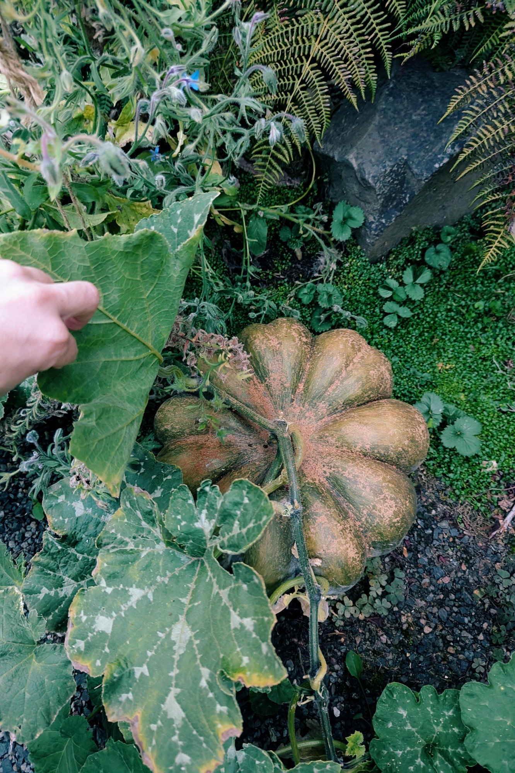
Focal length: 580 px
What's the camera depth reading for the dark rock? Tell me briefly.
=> Approximately 31.7 in.
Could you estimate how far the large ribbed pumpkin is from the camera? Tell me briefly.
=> Around 27.3 in.
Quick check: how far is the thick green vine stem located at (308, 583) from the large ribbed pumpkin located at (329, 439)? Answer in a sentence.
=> I'd say 7.3 in.
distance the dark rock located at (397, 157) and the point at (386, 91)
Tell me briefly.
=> Around 3.7 in, point to point.
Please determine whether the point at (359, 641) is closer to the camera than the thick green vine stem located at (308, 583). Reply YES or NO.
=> NO
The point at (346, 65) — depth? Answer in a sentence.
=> It's 28.8 in away.
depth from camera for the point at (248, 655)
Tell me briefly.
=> 18.4 in, roughly.
